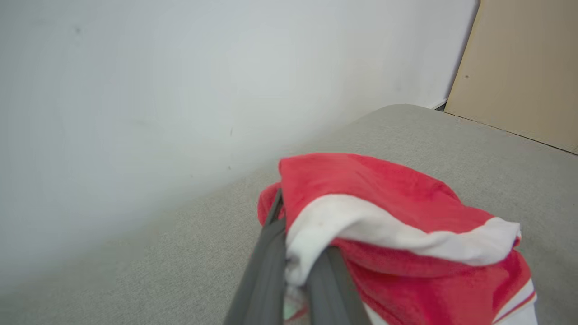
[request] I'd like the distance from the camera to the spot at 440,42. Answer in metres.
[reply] About 0.86 metres.
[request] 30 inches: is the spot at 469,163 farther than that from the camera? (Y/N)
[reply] N.
